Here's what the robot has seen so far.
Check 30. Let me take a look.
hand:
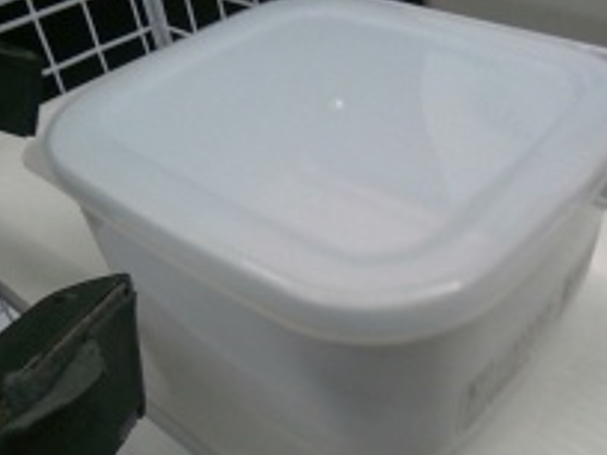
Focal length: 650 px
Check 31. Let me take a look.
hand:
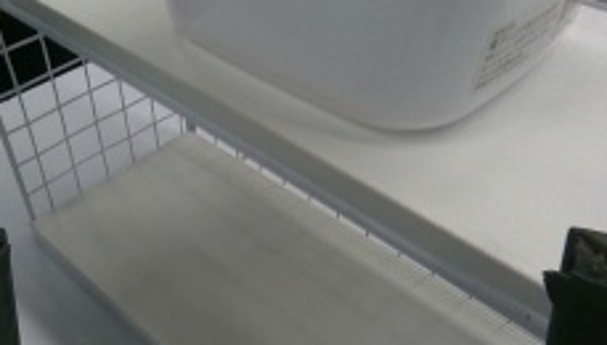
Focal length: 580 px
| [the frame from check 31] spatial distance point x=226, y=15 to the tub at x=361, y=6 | 5.1 cm |
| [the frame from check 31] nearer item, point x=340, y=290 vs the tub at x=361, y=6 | the tub at x=361, y=6 |
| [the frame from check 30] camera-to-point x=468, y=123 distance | 15.6 cm |
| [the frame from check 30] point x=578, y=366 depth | 16.7 cm |
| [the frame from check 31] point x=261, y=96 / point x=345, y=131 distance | 3.0 cm |
